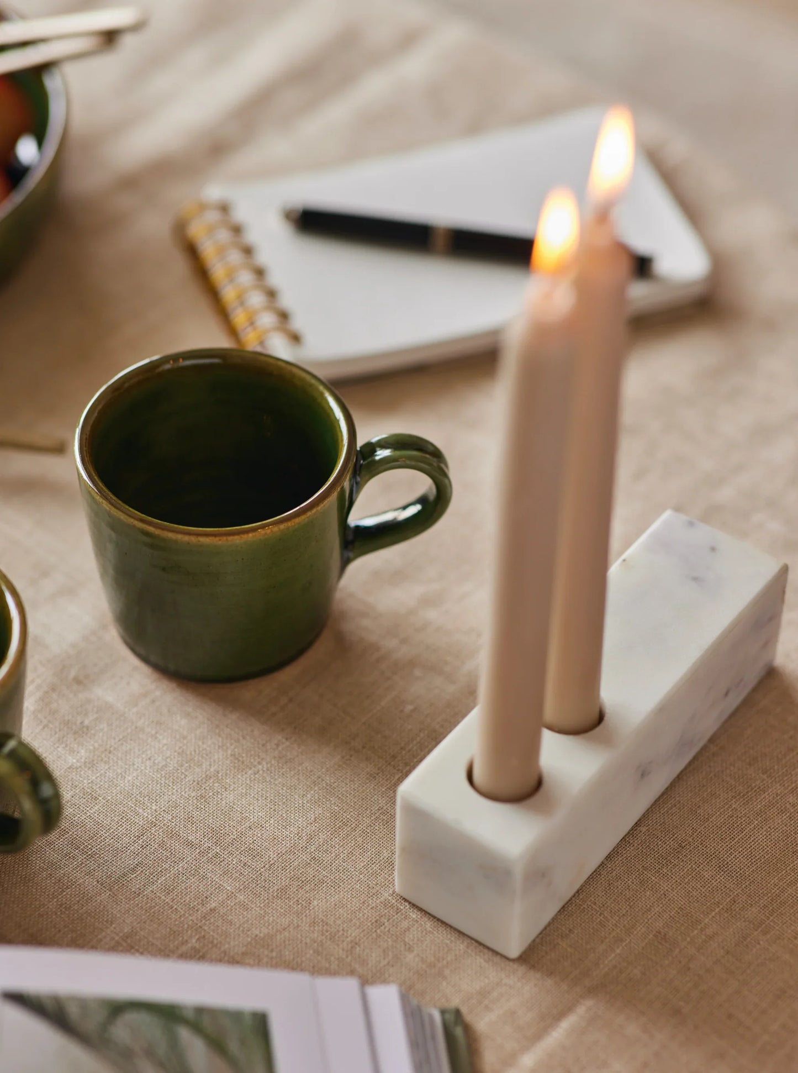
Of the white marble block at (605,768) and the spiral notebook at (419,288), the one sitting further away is the spiral notebook.
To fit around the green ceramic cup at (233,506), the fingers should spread 10.1 cm.
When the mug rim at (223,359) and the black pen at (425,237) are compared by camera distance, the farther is the black pen.
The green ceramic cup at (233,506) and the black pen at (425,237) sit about 17.6 cm from each other.
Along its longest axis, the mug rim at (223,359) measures 8.4 cm.
